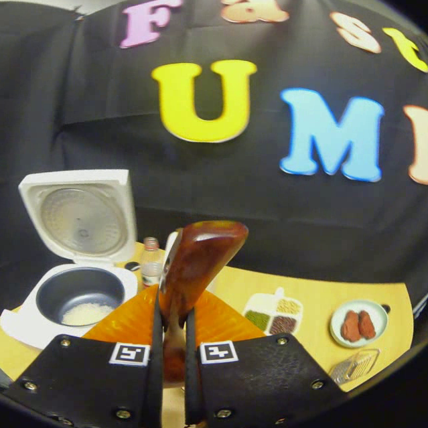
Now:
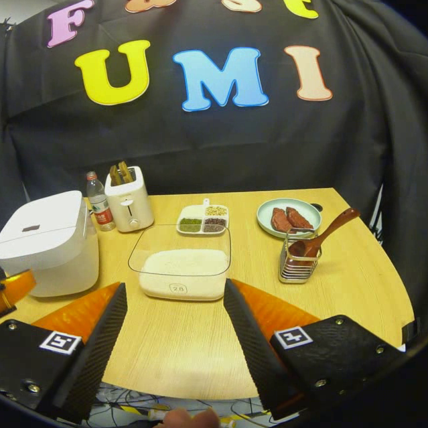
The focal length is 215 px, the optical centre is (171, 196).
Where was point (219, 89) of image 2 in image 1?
[330, 151]
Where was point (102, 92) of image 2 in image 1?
[183, 122]
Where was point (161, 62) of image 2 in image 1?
[263, 97]
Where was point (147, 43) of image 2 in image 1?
[252, 66]
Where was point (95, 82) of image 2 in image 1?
[175, 106]
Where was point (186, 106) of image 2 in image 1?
[286, 164]
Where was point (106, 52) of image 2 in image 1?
[195, 68]
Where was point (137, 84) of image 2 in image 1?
[231, 120]
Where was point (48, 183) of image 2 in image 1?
hidden
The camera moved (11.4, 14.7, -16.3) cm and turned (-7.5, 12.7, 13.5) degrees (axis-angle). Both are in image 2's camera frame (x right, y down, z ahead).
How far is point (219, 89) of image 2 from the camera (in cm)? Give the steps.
In image 1: (330, 151)
Lens distortion: too large to triangulate
Estimated depth ≈ 71.3 cm
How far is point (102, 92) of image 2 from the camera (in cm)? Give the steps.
In image 1: (183, 122)
Lens distortion: too large to triangulate
Estimated depth ≈ 74.2 cm
